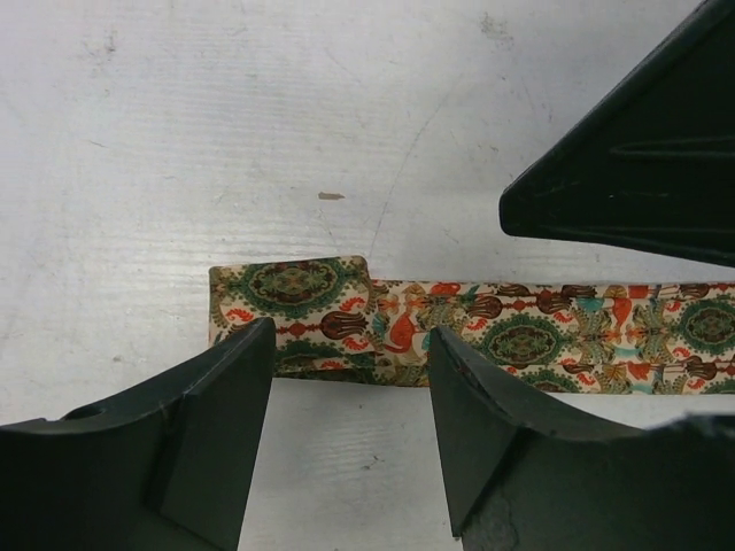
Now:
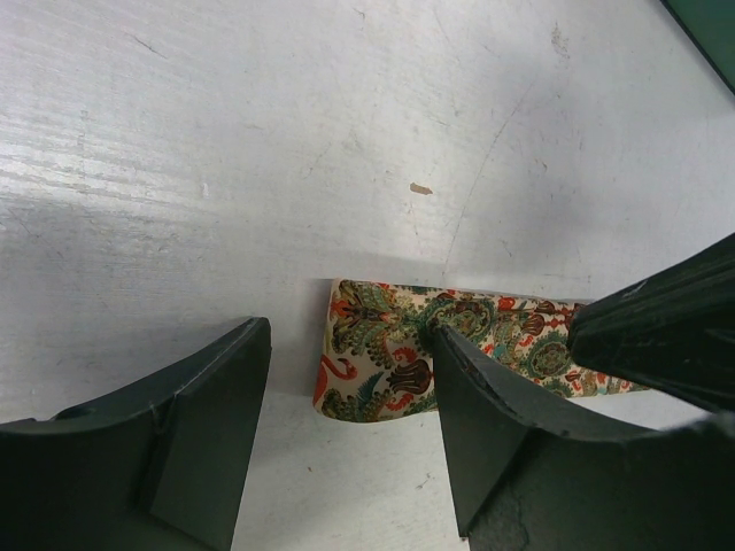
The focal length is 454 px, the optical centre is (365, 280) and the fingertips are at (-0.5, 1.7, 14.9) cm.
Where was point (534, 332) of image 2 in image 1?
[488, 315]
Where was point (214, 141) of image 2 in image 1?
[143, 192]
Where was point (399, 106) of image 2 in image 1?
[298, 134]
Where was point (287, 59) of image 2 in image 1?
[193, 125]
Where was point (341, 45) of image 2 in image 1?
[237, 103]
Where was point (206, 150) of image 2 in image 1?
[138, 199]
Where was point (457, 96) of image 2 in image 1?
[362, 111]
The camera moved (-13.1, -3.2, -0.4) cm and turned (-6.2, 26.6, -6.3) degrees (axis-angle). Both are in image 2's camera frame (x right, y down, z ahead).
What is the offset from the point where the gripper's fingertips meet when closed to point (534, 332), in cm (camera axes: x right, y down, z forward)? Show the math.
Match in image 1: (488, 315)
Lens distortion: small
Without the rotation = (488, 315) rotated by (6.2, -26.6, 6.3) degrees = (272, 266)
Disparity in x = 272 − 534 = -262 px
Pixels from centre = 272 − 365 = -93 px
Depth = (focal length × move right − pixels from centre × move ahead) ÷ disparity = (454 × (-13.1) − (-93) × (-0.4)) ÷ (-262) = (-5947.4 − 37.2) ÷ (-262) = -5984.6 ÷ (-262) = 22.8 cm
Right of the camera = (x − centre x) × depth ÷ focal length = (534 − 365) × 22.8 ÷ 454 = 8.5 cm
Down from the camera = (y − centre y) × depth ÷ focal length = (332 − 280) × 22.8 ÷ 454 = 2.6 cm
Offset = (right, down, depth) − fingertips = (8.5, 2.6, 22.8) − (-0.5, 1.7, 14.9) = (9.0, 0.9, 7.9) cm
Would the fingertips close on that exact spot? no
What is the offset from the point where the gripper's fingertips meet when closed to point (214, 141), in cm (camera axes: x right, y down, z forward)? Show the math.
Match in image 1: (143, 192)
Lens distortion: small
Without the rotation = (143, 192) rotated by (6.2, -26.6, 6.3) degrees = (-226, 29)
Disparity in x = -226 − 214 = -440 px
Pixels from centre = -226 − 365 = -591 px
Depth = (focal length × move right − pixels from centre × move ahead) ÷ disparity = (454 × (-13.1) − (-591) × (-0.4)) ÷ (-440) = (-5947.4 − 236.4) ÷ (-440) = -6183.8 ÷ (-440) = 14.1 cm
Right of the camera = (x − centre x) × depth ÷ focal length = (214 − 365) × 14.1 ÷ 454 = -4.7 cm
Down from the camera = (y − centre y) × depth ÷ focal length = (141 − 280) × 14.1 ÷ 454 = -4.3 cm
Offset = (right, down, depth) − fingertips = (-4.7, -4.3, 14.1) − (-0.5, 1.7, 14.9) = (-4.2, -6.0, -0.8) cm
Would the fingertips close on that exact spot? no
